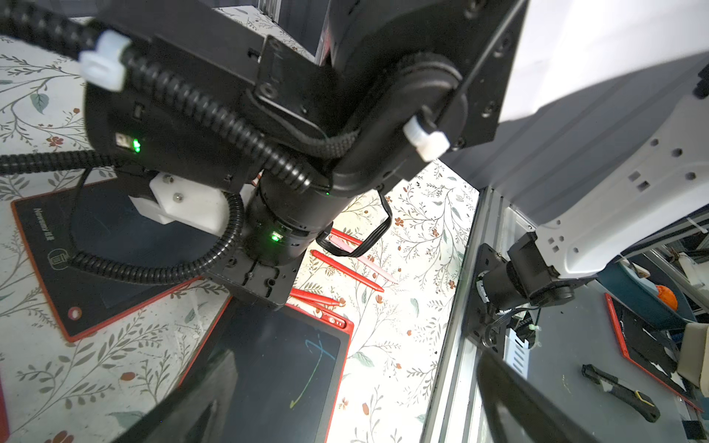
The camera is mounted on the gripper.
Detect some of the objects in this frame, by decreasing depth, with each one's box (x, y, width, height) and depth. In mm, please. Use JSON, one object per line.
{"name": "black utility knife", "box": [582, 364, 78, 59], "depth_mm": 422}
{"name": "black drawing tablet", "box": [203, 304, 149, 139], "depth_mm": 256}

